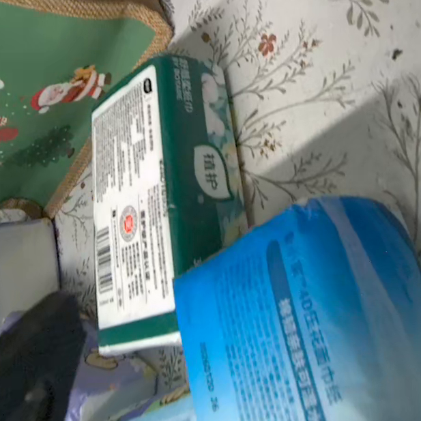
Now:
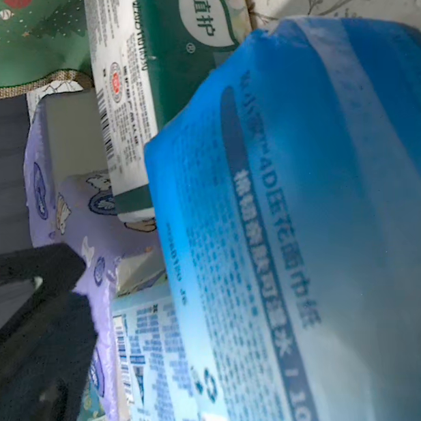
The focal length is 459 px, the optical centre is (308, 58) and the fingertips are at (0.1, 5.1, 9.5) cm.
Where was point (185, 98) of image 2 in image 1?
[206, 243]
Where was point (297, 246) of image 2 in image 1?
[325, 349]
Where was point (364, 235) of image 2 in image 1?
[364, 343]
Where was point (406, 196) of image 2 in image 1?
[386, 318]
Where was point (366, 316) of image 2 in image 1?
[370, 394]
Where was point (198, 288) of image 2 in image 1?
[233, 393]
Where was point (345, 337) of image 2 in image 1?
[358, 408]
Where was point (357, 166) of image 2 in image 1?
[359, 297]
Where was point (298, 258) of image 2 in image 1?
[326, 358]
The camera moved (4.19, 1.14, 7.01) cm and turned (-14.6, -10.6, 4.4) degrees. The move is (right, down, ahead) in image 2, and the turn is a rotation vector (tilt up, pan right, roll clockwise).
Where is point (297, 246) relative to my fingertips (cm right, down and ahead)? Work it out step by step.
Match in image 1: (325, 349)
Lens distortion: small
With the camera's turn undone = (325, 349) rotated by (14.6, 10.6, -4.4) degrees = (421, 205)
Shift in x = 421 - 297 = 124 px
Pixels from centre = 421 - 308 = 113 px
Depth = (focal length * move right - pixels from centre * move ahead) / shift = (459 * 4.19 - 113 * 7.01) / 124 = (1923.21 - 792.13) / 124 = 1131.08 / 124 = 9.1 cm
Right of the camera: about -0.2 cm
Down from the camera: about 3.5 cm
Offset = (right, down, depth) - fingertips = (-0.2, 3.5, 9.1) - (0.1, 5.1, 9.5) = (-0.3, -1.6, -0.4) cm
Is that point where the fingertips would close? maybe
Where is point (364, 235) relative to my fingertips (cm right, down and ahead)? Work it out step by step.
Match in image 1: (364, 343)
Lens distortion: small
With the camera's turn undone = (364, 343) rotated by (14.6, 10.6, -4.4) degrees = (458, 201)
Shift in x = 458 - 364 = 94 px
Pixels from centre = 458 - 308 = 150 px
Depth = (focal length * move right - pixels from centre * move ahead) / shift = (459 * 4.19 - 150 * 7.01) / 94 = (1923.21 - 1051.5) / 94 = 871.71 / 94 = 9.3 cm
Right of the camera: about 1.1 cm
Down from the camera: about 3.3 cm
Offset = (right, down, depth) - fingertips = (1.1, 3.3, 9.3) - (0.1, 5.1, 9.5) = (1.0, -1.8, -0.2) cm
Is that point where the fingertips would close? maybe
